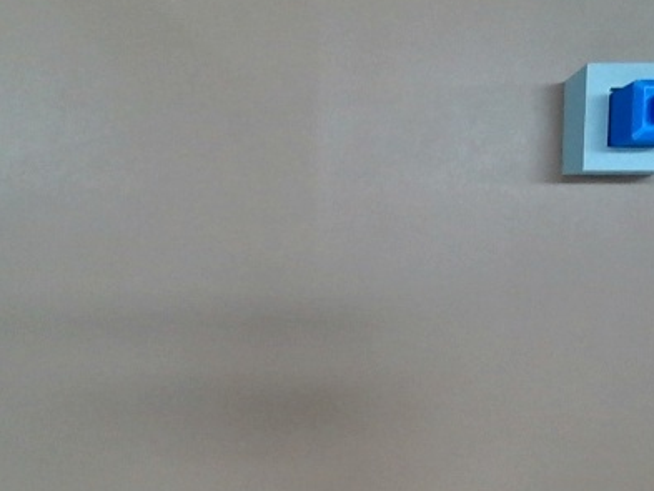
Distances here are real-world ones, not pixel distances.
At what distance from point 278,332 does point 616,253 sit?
0.349m

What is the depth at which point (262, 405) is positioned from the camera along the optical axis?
26.31 inches

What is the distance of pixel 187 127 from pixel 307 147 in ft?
0.402

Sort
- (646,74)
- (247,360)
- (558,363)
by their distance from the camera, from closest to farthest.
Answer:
(646,74) < (558,363) < (247,360)

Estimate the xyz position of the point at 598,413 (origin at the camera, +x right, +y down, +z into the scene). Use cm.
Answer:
(27.7, 17.1, 62.3)

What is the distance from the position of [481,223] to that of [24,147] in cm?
47.3

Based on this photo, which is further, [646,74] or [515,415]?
[515,415]

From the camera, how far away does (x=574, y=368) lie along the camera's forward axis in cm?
62.5

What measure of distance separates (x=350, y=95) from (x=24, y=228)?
14.37 inches

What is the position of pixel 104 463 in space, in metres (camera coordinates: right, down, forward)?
(-0.240, 0.236, 0.693)

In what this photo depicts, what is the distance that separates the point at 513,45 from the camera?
24.50 inches

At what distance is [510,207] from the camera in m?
0.628

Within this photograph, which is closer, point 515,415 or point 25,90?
point 515,415

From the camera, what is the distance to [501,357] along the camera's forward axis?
2.081ft

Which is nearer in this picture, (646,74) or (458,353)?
(646,74)

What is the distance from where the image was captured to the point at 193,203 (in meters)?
0.669

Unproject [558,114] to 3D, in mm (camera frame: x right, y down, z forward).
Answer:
(226, -128, 619)

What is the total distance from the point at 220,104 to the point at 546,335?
0.401 m

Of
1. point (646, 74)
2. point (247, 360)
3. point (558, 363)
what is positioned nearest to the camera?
point (646, 74)

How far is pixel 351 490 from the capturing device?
0.659 meters

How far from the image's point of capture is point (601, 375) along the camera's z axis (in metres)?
0.622

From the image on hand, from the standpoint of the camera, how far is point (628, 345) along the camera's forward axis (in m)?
0.617

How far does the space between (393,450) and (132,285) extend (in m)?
0.321
